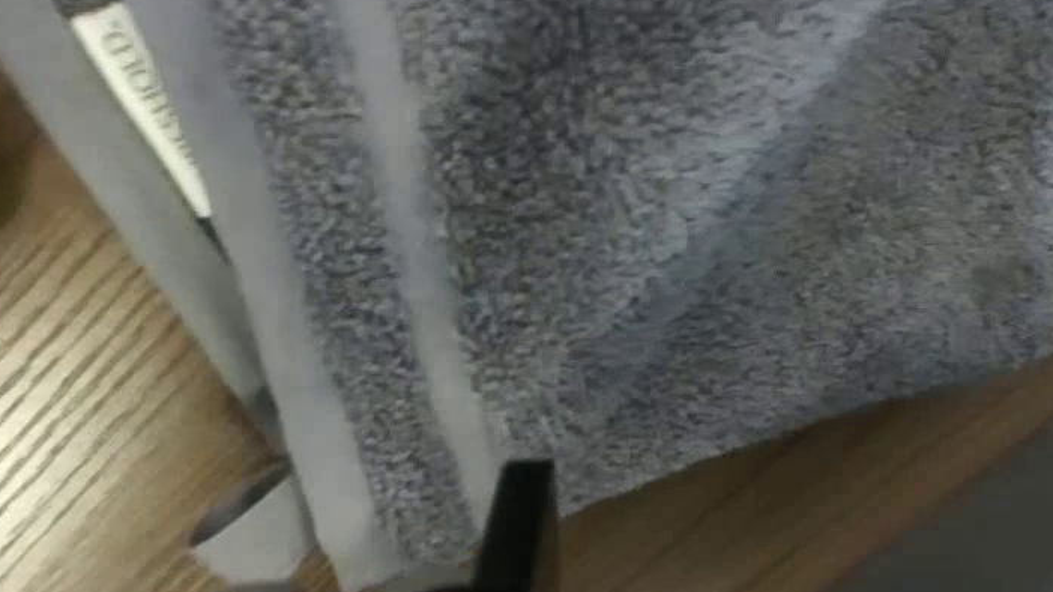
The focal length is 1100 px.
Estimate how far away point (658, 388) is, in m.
0.255
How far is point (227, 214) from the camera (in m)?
0.209
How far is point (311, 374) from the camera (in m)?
0.224
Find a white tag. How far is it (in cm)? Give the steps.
Location: (110, 33)
Endpoints: (96, 11), (206, 218)
Apparent size = sqrt((206 - 96)**2 + (218 - 11)**2) = 234 px
Physical size ~ 4.0 cm
Distance = focal length * physical size / apparent size = 1100 * 4.0 / 234 = 18.8 cm
